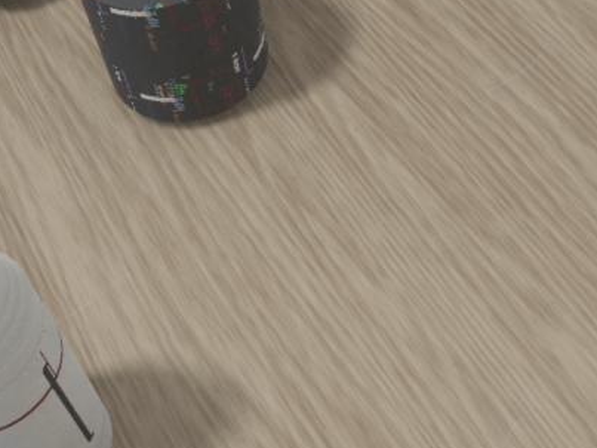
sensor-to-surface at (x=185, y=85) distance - 47.4 cm
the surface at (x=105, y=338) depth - 44.1 cm
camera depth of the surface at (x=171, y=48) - 45.5 cm
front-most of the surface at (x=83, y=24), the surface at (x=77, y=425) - The surface at (x=77, y=425)
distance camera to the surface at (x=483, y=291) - 43.3 cm
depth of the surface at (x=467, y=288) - 43.5 cm
